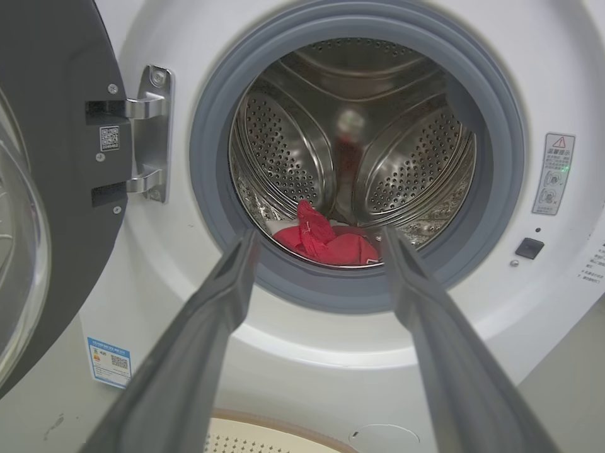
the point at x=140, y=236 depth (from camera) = 37.6 centimetres
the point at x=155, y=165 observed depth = 33.8 centimetres
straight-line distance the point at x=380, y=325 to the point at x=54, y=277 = 35.0 centimetres
